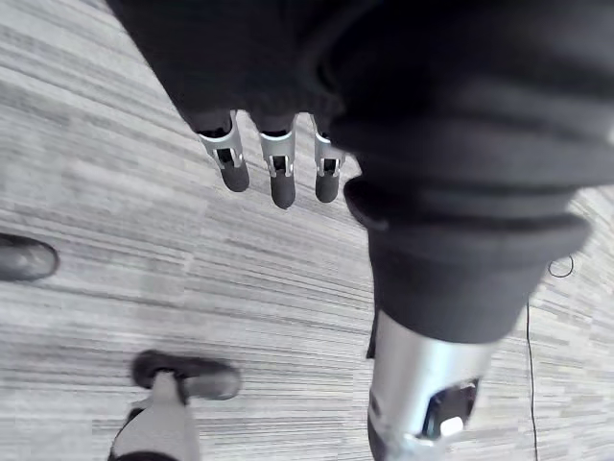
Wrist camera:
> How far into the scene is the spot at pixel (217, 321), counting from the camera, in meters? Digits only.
0.571
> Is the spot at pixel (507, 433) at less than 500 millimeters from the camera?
no
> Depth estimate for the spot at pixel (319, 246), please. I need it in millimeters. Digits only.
666
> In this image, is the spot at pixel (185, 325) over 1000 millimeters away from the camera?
no
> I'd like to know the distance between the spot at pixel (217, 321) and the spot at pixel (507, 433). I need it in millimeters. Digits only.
1235
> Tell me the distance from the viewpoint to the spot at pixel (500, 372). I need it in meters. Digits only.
1.072
